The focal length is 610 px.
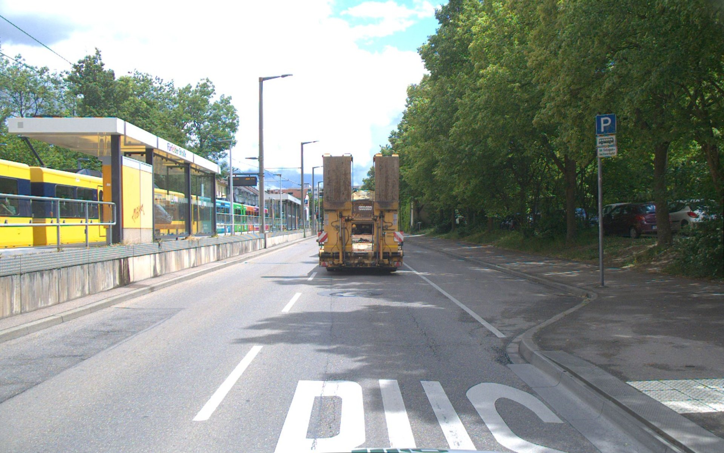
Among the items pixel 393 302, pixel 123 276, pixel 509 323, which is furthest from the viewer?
pixel 123 276

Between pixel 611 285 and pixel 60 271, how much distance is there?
37.4ft

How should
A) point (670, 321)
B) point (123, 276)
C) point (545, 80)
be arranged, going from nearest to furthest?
1. point (670, 321)
2. point (123, 276)
3. point (545, 80)

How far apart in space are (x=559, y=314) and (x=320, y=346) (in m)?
4.57

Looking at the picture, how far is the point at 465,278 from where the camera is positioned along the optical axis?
57.8ft

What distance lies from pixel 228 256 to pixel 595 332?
18.6 metres

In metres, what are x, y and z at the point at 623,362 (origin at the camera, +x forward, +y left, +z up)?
(6.16, -2.59, -1.35)

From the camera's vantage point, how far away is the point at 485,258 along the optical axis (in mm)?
25366

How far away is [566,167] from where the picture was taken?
26.7m

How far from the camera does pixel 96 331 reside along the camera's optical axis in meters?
8.76

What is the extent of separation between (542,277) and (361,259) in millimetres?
5209

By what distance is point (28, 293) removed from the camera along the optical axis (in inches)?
375

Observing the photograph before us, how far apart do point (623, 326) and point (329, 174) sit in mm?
10641

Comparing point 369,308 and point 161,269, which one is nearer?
point 369,308

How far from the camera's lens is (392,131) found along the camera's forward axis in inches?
2649

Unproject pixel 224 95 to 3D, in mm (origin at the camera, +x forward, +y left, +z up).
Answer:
(69688, 16459, 13856)

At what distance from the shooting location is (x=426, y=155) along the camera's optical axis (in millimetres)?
45125

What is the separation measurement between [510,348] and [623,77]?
949 cm

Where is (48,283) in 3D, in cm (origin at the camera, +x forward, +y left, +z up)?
(1012, 530, -97)

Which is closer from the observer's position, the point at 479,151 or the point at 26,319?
the point at 26,319

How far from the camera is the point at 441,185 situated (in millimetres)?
39043

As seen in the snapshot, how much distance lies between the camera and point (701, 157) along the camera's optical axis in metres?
15.6

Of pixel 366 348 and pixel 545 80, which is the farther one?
pixel 545 80
